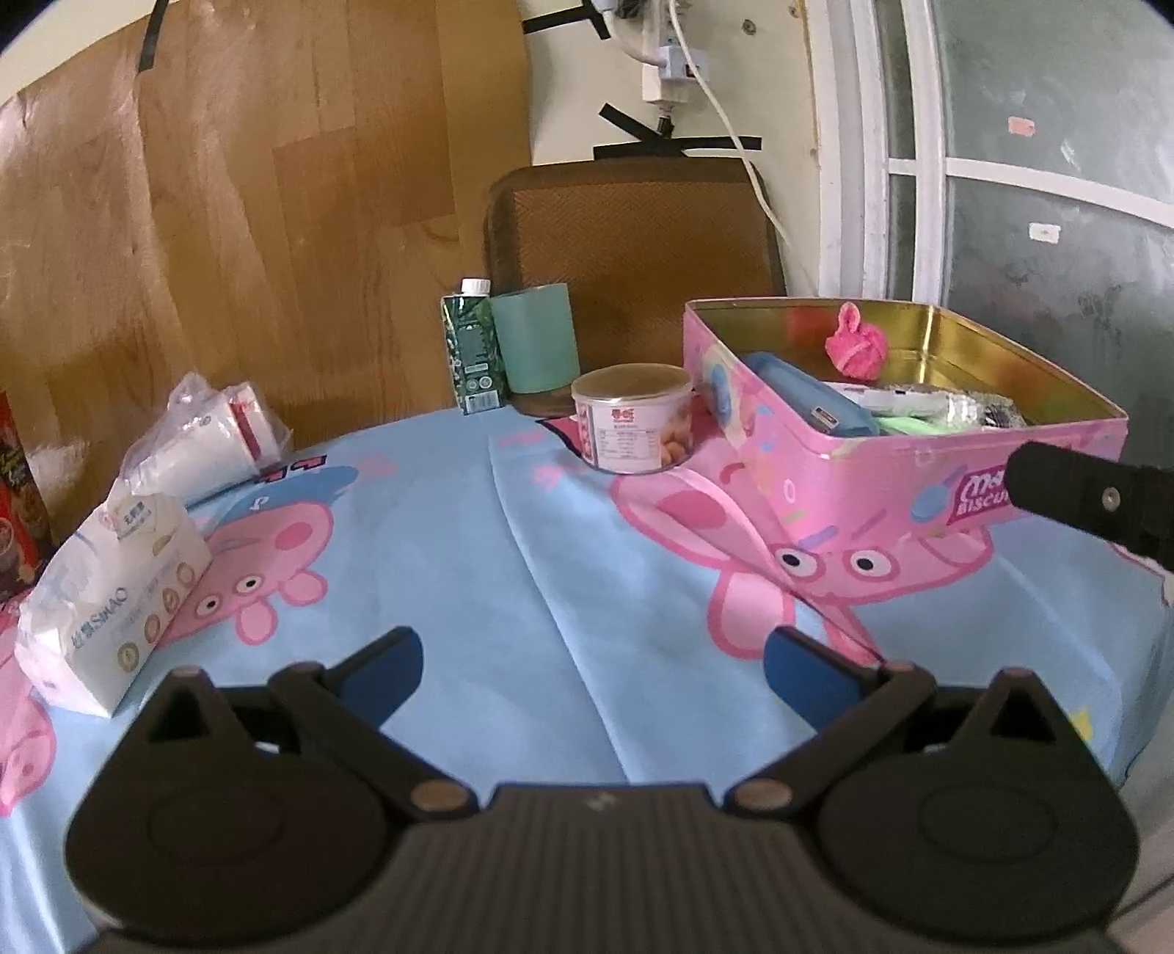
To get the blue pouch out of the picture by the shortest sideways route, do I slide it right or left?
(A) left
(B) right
(B) right
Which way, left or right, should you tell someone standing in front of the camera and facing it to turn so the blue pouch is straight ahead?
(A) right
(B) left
(B) left
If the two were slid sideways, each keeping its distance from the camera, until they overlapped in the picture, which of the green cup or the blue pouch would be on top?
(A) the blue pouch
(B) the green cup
(A) the blue pouch
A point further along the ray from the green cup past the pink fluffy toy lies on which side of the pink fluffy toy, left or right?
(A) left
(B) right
(B) right
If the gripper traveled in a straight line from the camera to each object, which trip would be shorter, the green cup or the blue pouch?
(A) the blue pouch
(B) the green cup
(A) the blue pouch
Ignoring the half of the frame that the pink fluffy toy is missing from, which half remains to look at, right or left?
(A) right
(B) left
(A) right
